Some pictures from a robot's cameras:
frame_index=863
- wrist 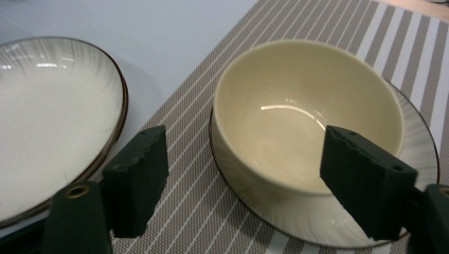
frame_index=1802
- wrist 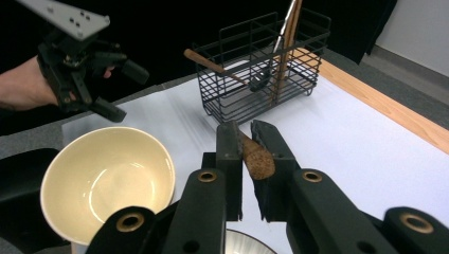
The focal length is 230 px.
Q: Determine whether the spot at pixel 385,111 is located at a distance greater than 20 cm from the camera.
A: yes
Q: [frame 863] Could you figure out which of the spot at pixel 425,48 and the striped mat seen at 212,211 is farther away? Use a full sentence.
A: Of the spot at pixel 425,48 and the striped mat seen at 212,211, the one sitting further away is the spot at pixel 425,48.
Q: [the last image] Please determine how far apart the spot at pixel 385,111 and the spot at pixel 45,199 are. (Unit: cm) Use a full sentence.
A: The spot at pixel 385,111 and the spot at pixel 45,199 are 53.0 cm apart.
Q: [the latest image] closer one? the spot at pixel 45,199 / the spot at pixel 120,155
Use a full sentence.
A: Of the spot at pixel 45,199 and the spot at pixel 120,155, the camera is closer to the spot at pixel 45,199.
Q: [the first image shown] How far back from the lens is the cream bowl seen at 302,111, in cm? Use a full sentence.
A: The cream bowl seen at 302,111 lies at roughly 21.4 cm from the camera.
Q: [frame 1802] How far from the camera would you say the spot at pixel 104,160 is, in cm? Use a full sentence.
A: The estimated depth of the spot at pixel 104,160 from the camera is 27.5 cm.
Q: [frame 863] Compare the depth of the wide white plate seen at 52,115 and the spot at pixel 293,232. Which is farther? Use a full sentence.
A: For the wide white plate seen at 52,115 versus the spot at pixel 293,232, the deeper object is the wide white plate seen at 52,115.
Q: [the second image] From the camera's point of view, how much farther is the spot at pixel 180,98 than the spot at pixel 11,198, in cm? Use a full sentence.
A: The spot at pixel 180,98 sits deeper in the scene than the spot at pixel 11,198, by 13.0 cm.
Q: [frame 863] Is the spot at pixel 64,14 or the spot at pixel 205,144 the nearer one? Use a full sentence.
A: Looking at the spot at pixel 64,14 and the spot at pixel 205,144, what sits nearer the lens is the spot at pixel 205,144.
